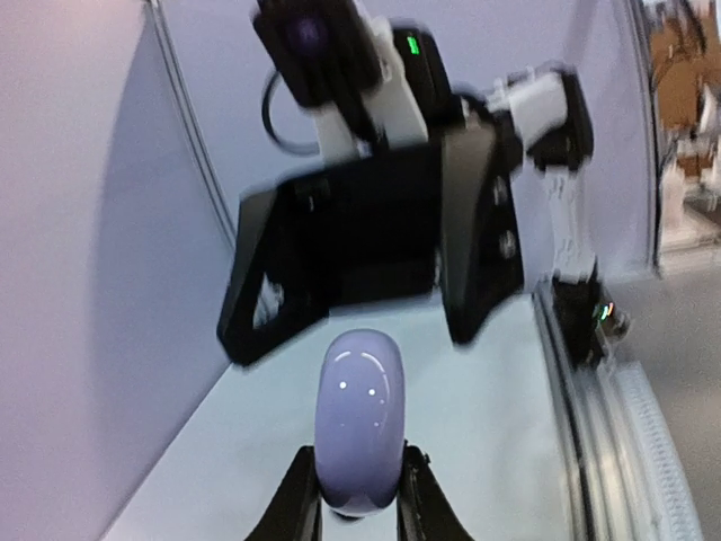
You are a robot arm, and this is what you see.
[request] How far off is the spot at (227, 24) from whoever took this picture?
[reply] That's 28.8 inches.
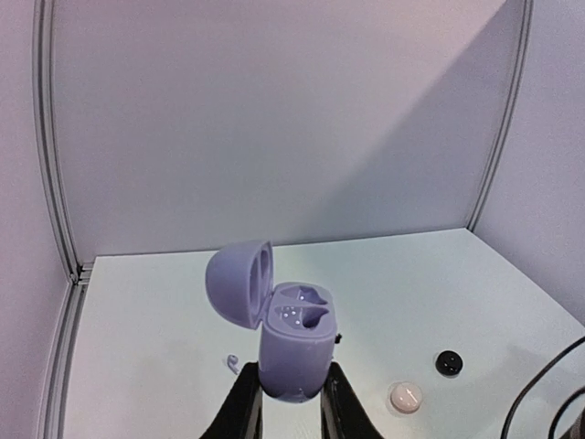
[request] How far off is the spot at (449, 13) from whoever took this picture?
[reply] That's 23.0 inches.
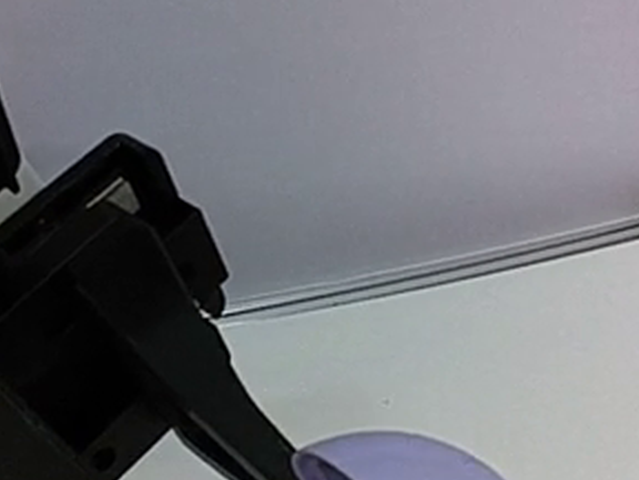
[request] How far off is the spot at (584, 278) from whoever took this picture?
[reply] That's 26.8 inches.
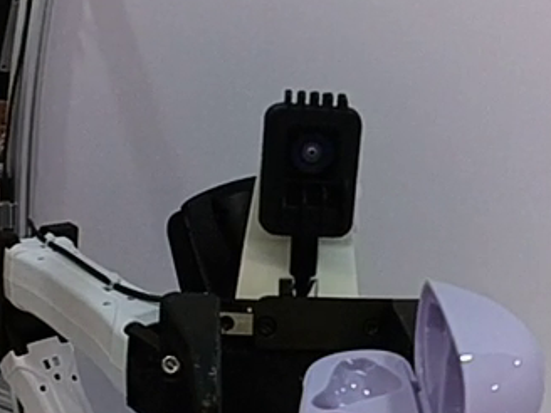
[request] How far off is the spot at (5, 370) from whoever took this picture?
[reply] That's 18.2 inches.
